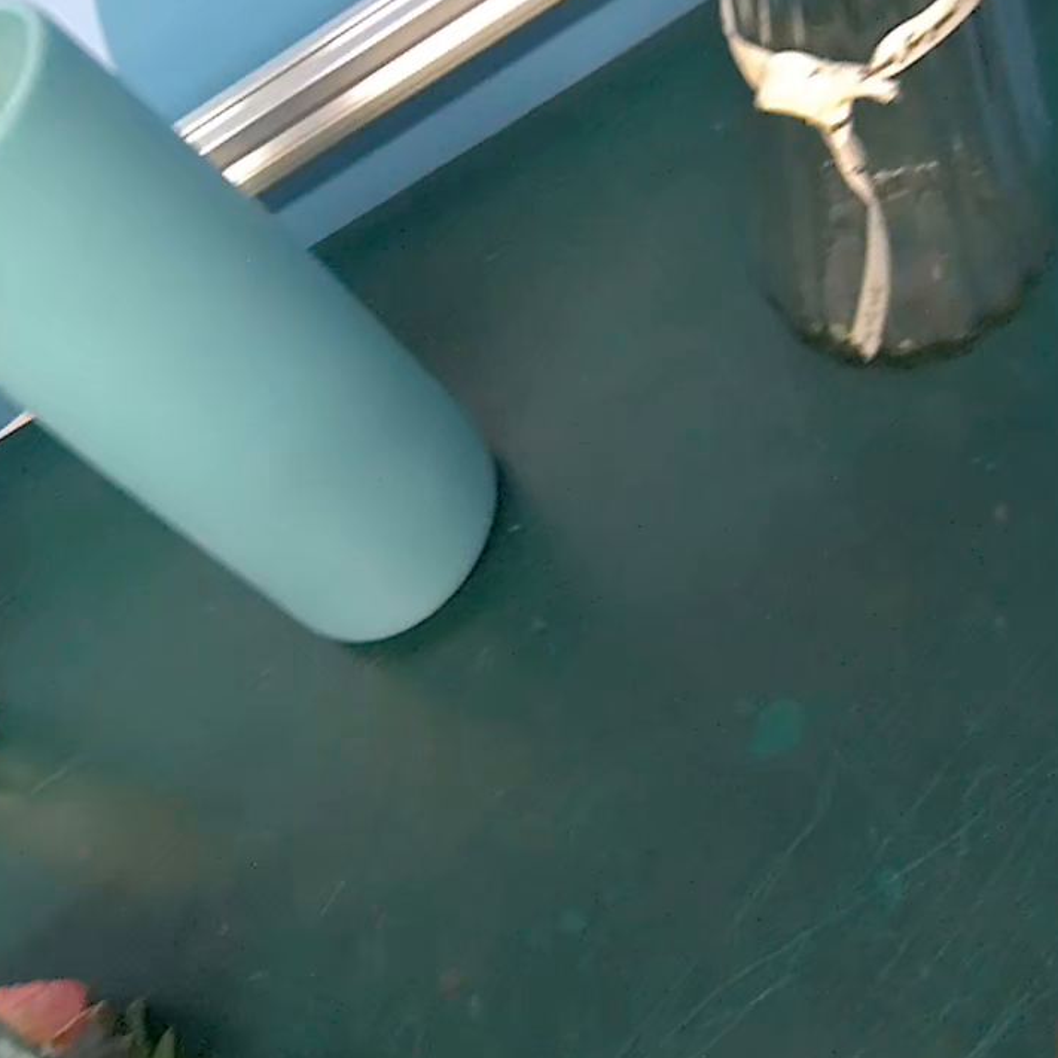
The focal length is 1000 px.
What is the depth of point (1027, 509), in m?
0.33
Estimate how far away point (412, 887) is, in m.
0.34
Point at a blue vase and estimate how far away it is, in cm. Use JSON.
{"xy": [18, 201], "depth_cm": 23.1}
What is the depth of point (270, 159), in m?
0.42
